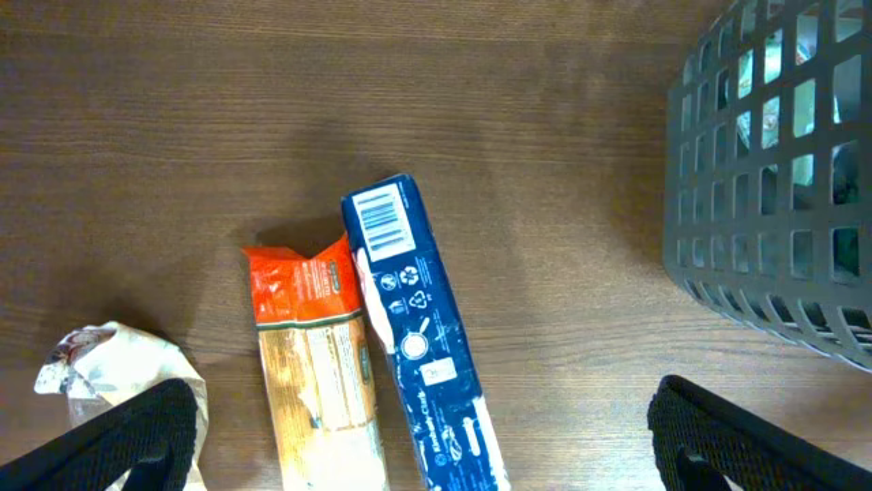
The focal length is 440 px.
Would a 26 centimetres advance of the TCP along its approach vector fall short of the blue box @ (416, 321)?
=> no
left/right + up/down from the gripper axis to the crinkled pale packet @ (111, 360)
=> 22.3 centimetres to the left, 13.0 centimetres down
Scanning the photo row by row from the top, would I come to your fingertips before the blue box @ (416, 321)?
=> no
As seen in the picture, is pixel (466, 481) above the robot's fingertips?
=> no
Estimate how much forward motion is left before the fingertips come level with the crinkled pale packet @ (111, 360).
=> approximately 16.4 centimetres
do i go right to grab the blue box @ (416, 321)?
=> no
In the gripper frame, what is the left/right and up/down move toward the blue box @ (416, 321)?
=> 1.3 centimetres to the left, 10.1 centimetres down
